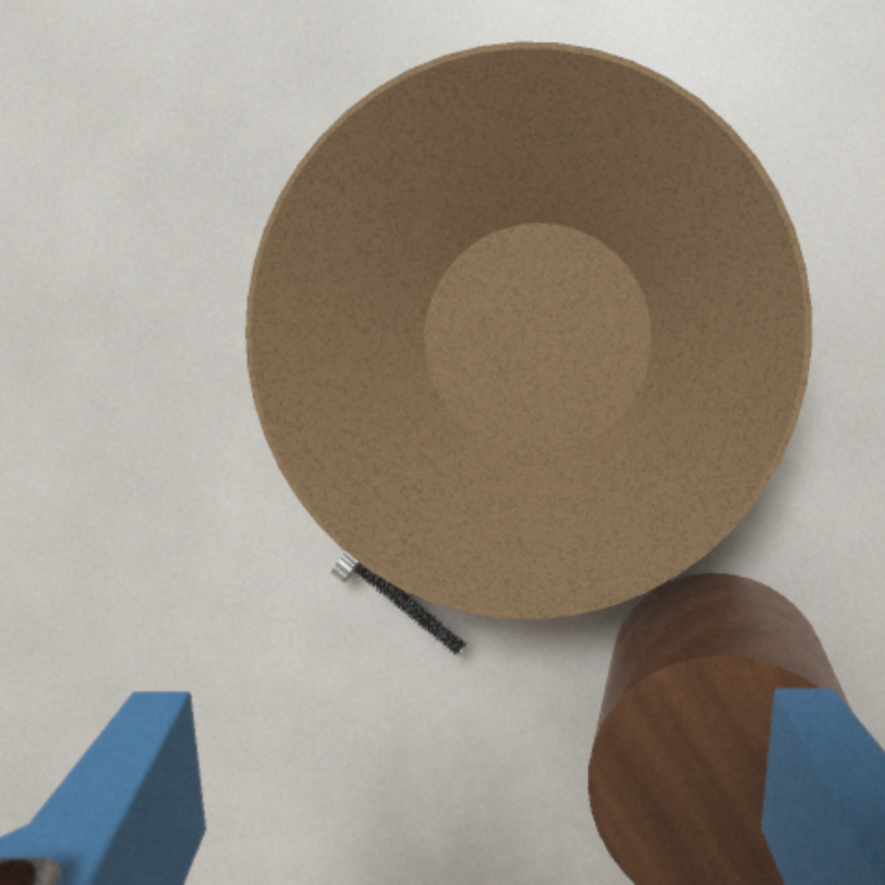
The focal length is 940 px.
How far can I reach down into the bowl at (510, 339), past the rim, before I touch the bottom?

0.03 meters

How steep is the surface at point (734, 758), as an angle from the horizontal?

0°

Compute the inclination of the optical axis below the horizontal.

75°

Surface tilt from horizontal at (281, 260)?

49°

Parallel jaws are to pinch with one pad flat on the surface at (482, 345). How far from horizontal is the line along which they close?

90°

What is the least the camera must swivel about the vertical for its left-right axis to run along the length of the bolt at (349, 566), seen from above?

37°

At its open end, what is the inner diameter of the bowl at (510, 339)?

0.11 meters

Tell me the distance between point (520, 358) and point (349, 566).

0.06 meters

